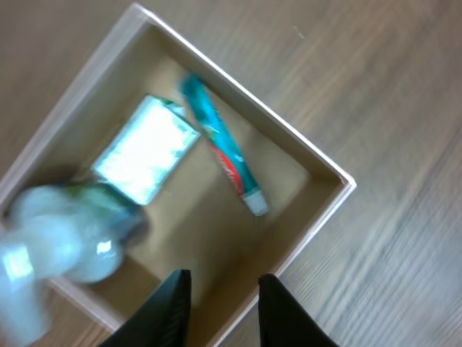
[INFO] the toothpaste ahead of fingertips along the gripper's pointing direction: 19.6 centimeters.
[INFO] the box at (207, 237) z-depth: 31.6 centimeters.
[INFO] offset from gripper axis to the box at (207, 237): Left 1.5 centimeters, down 12.4 centimeters.
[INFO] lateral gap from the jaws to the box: Left 1.5 centimeters.
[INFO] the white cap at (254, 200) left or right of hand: Right.
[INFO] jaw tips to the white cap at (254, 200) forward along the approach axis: 18.3 centimeters.
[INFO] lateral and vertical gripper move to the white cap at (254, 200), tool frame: Right 3.0 centimeters, down 8.0 centimeters.
